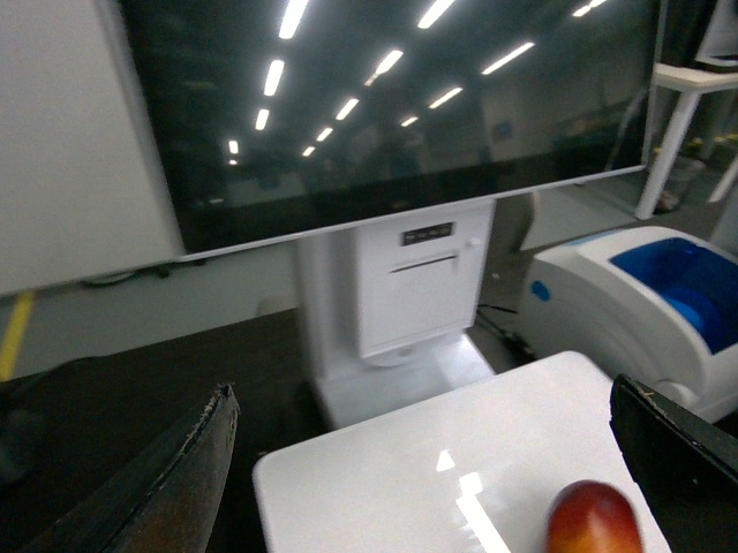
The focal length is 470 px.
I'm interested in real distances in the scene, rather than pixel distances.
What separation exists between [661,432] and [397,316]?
359 millimetres

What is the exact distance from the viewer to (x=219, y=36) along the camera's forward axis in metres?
0.242

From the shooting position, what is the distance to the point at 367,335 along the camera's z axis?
1.442 feet

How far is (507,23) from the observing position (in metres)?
0.313

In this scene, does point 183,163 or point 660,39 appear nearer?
point 183,163

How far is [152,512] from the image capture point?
0.231 ft

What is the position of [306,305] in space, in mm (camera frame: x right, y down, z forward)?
(-67, 19, 425)

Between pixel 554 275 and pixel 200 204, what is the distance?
39.0cm

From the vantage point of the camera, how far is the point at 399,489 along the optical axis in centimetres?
38.4

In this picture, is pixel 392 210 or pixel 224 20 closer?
pixel 224 20

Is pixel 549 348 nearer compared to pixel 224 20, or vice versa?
pixel 224 20

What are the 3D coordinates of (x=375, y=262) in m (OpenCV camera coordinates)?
(-0.003, -0.020, 0.397)

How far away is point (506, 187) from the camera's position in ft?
1.209

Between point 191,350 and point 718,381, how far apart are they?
1.905ft

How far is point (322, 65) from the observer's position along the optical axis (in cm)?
27.4

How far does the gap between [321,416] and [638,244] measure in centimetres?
42.0

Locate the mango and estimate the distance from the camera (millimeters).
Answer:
(593,522), 303 millimeters

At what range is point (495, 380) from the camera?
1.566 ft
